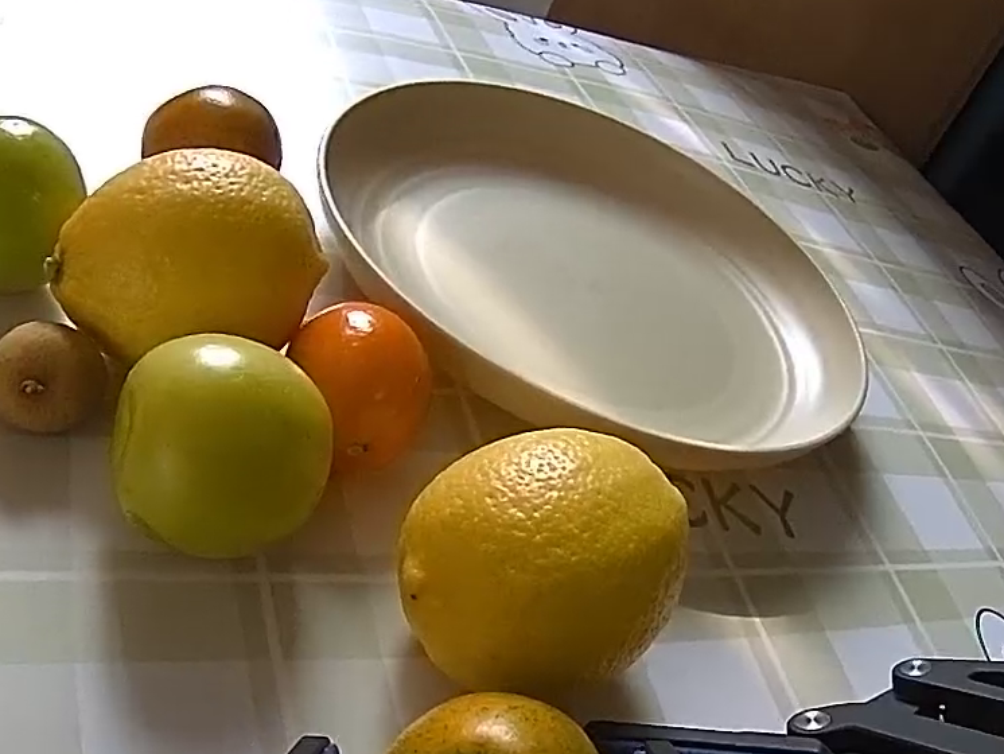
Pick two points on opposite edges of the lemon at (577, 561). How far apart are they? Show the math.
Real span: about 5.8 cm
Endpoints: (397, 561), (685, 561)
Span in the image = 685 - 397 = 288 px
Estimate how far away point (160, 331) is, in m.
0.212
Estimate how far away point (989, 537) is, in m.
0.335
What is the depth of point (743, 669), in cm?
24.8
